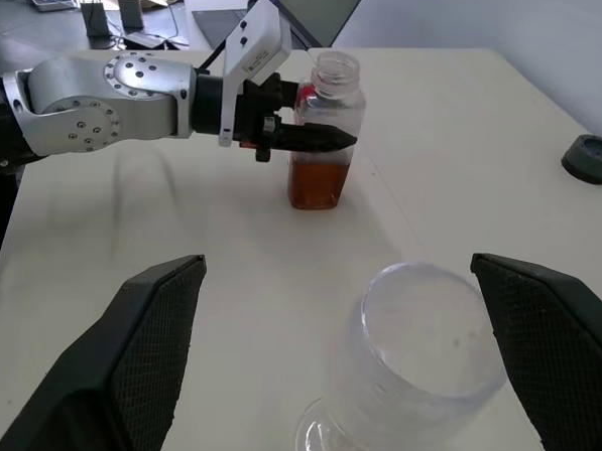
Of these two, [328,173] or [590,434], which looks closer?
[590,434]

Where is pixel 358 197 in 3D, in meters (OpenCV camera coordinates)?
(0.065, -0.031, 0.454)

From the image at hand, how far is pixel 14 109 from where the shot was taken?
0.29 metres

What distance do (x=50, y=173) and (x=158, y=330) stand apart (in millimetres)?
428

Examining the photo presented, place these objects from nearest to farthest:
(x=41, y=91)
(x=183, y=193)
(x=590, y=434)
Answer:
(x=590, y=434) < (x=41, y=91) < (x=183, y=193)

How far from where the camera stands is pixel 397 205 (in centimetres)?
45.4

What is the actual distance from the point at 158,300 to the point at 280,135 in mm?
289

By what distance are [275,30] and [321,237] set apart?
0.20 m

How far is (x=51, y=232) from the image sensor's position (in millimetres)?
370

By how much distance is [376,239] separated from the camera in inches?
16.33

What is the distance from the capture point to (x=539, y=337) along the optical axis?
7.6cm

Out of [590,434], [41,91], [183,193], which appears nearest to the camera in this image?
[590,434]

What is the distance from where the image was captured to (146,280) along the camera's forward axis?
0.08m

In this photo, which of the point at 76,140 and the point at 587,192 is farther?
the point at 587,192

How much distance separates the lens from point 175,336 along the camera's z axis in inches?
3.13

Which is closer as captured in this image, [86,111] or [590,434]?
[590,434]

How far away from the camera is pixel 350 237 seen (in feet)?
1.35

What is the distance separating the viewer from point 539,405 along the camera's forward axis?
0.07 metres

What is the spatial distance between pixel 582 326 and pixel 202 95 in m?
0.32

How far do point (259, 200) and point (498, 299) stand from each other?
0.35 metres

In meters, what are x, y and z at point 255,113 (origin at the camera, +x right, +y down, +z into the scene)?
(-0.038, -0.095, 0.340)

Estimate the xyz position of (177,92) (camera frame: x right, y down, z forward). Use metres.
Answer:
(-0.099, -0.108, 0.322)

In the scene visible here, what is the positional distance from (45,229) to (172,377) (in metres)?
0.36
